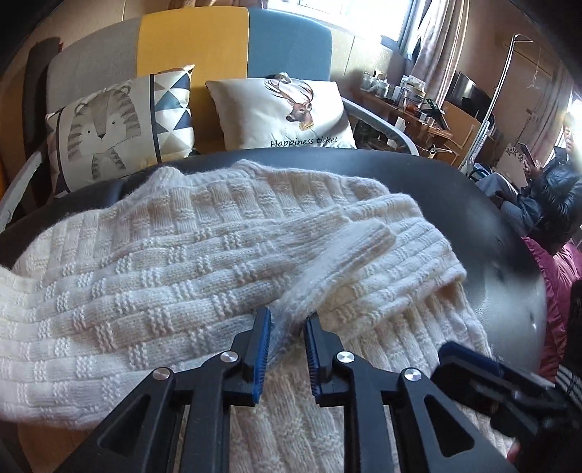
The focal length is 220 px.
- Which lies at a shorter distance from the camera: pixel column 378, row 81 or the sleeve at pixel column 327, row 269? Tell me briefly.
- It looks like the sleeve at pixel column 327, row 269 is nearer.
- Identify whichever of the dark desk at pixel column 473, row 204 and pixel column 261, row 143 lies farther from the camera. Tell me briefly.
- Pixel column 261, row 143.
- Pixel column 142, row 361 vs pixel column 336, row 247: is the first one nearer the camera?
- Yes.
